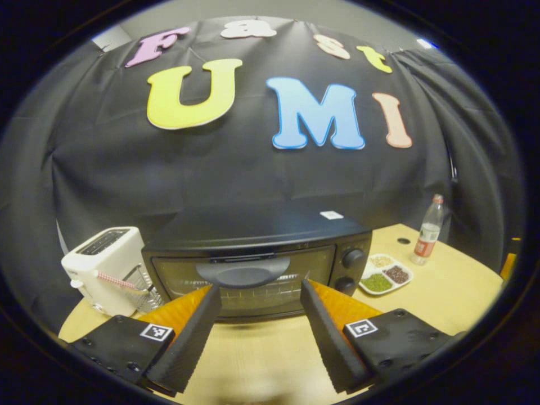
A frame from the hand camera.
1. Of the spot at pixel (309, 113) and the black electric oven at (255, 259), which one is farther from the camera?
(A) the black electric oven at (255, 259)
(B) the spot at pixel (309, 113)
B
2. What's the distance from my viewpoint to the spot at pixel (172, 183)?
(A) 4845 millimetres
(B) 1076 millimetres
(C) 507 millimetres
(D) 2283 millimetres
C
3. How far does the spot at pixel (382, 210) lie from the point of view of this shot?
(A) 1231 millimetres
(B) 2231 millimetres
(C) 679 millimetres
C
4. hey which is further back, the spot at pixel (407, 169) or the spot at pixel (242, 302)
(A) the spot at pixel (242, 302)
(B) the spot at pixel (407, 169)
B
